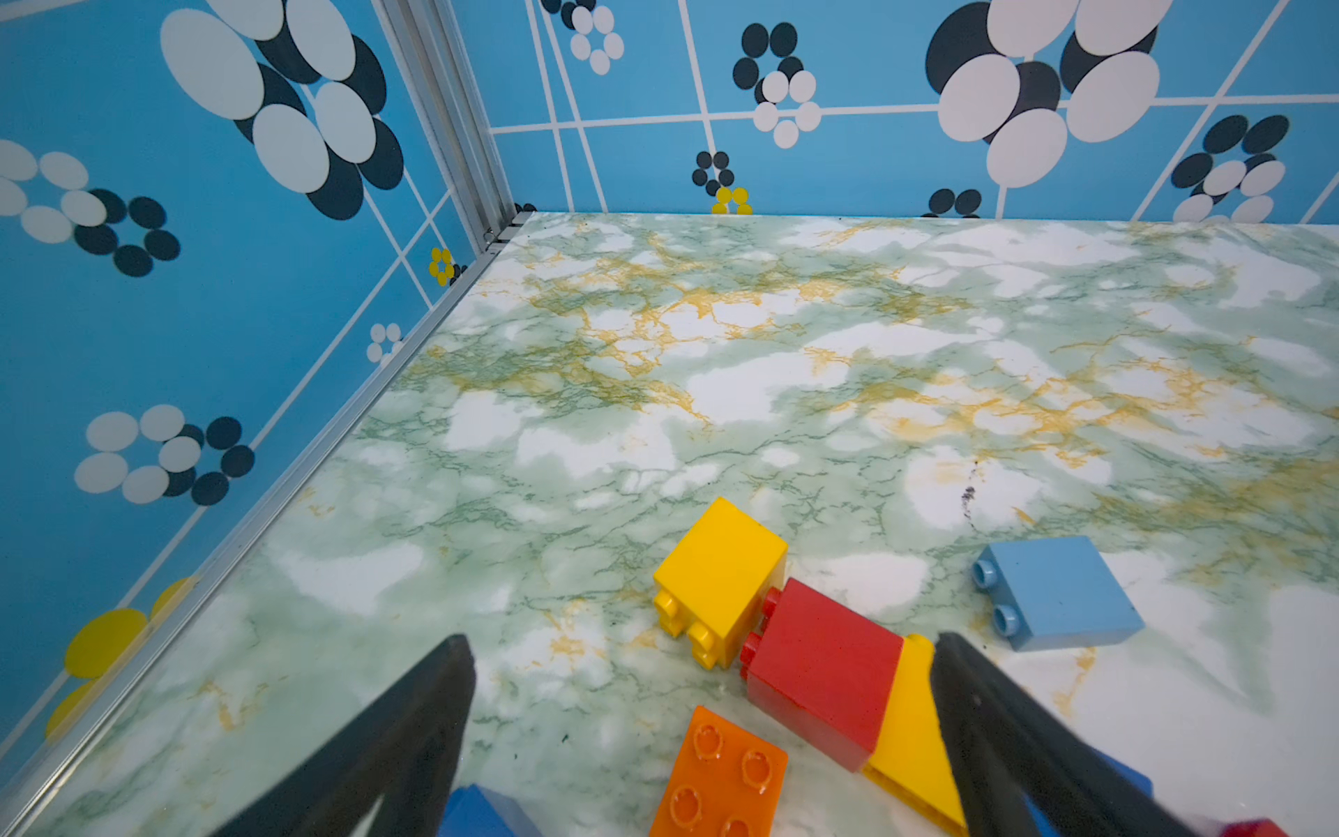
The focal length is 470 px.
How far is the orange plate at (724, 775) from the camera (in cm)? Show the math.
Actual size ~ 3.1 cm
Opposite edges: (673, 770), (775, 808)
Apparent size = sqrt((775 - 673)**2 + (808 - 770)**2) = 109 px
Distance = focal length * actual size / apparent size = 470 * 3.1 / 109 = 13.4 cm
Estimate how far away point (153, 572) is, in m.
0.24
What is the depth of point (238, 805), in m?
0.15
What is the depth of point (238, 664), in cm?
18.2
